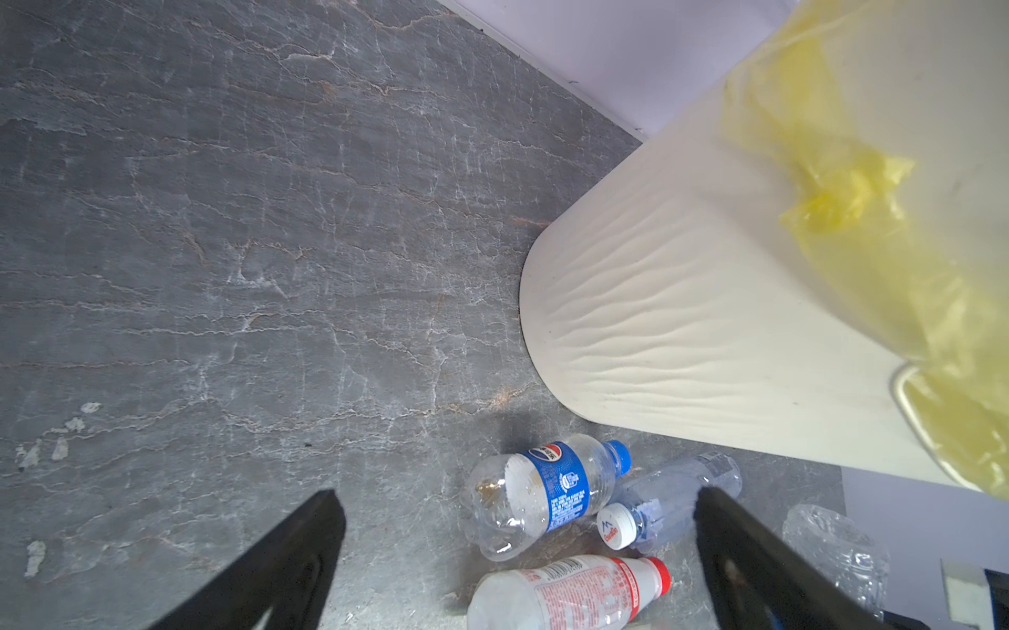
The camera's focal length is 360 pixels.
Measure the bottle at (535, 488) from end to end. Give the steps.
True size ≈ 15.8 cm
Endpoints: (463, 527), (621, 443)
Size in pixels = √((621 − 463)² + (527 − 443)²) = 179 px
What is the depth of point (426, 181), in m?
0.324
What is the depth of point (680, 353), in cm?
19.9
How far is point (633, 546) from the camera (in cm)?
32.0
